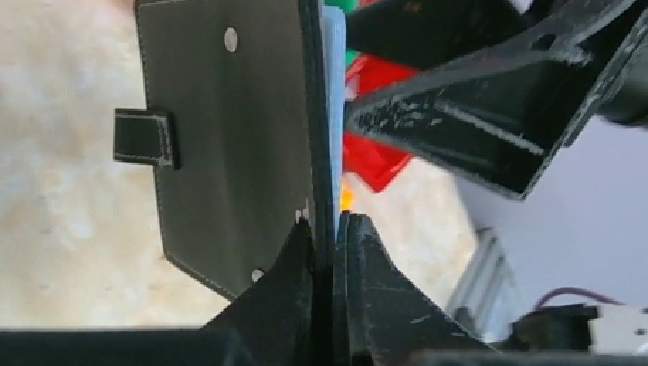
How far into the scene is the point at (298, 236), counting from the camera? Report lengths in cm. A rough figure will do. 13 cm.
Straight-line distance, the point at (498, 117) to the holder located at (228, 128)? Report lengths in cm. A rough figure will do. 12 cm.
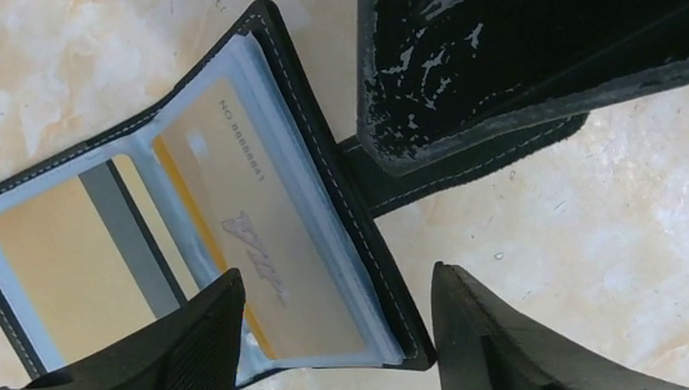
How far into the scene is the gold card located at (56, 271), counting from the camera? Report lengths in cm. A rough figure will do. 19 cm.
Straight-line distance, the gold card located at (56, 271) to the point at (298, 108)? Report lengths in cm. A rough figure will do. 12 cm.
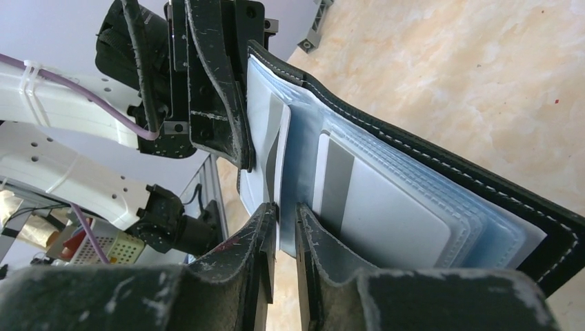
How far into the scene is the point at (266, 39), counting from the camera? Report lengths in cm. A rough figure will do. 24 cm.
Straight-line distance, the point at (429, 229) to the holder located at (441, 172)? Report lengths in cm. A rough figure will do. 2 cm.
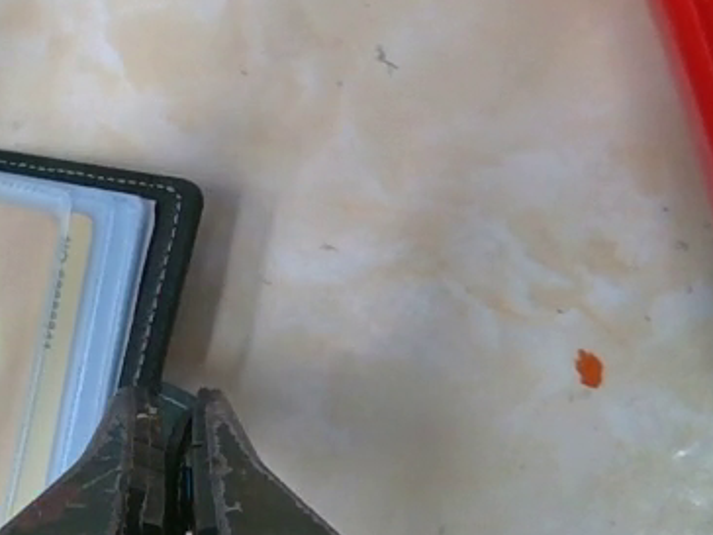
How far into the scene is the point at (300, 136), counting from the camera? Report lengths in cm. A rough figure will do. 18 cm.
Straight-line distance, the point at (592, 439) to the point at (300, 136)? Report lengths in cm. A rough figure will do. 8 cm.
